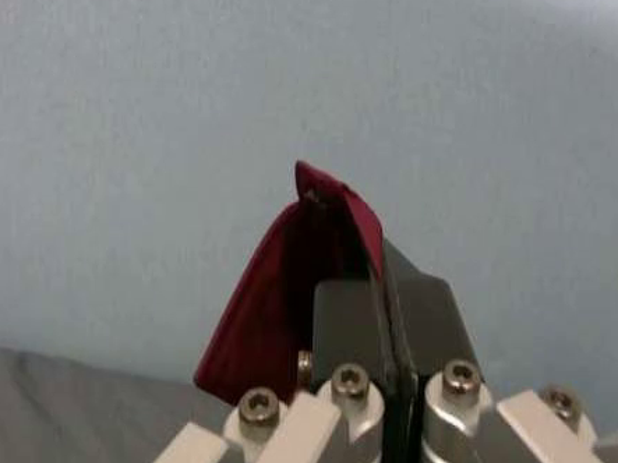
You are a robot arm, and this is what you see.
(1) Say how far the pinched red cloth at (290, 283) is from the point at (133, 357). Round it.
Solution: approx. 37 centimetres
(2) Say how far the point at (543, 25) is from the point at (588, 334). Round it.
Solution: approx. 26 centimetres
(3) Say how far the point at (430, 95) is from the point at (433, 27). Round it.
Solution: approx. 4 centimetres
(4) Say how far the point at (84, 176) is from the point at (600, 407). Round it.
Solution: approx. 60 centimetres
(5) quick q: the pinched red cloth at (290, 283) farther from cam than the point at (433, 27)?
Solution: no
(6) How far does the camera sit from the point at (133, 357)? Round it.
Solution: approx. 47 centimetres
